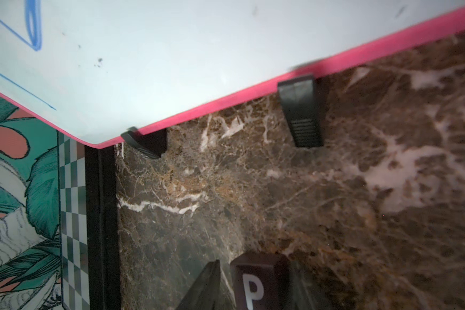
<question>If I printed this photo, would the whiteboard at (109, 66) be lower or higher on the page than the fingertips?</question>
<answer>Higher</answer>
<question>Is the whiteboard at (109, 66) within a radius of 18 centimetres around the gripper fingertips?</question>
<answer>Yes</answer>
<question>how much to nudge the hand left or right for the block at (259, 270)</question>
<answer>Right by 0.2 centimetres</answer>
